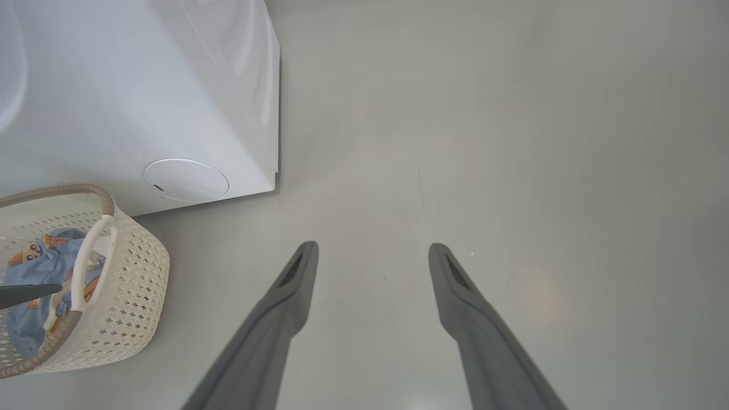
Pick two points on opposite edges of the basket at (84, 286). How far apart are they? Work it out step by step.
Physical size: about 21.5 cm
Opposite edges: (84, 184), (84, 367)
Size in the image = 367 - 184 = 183 px
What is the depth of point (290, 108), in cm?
55.8
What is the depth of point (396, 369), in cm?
32.1
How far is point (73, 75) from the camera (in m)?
0.235
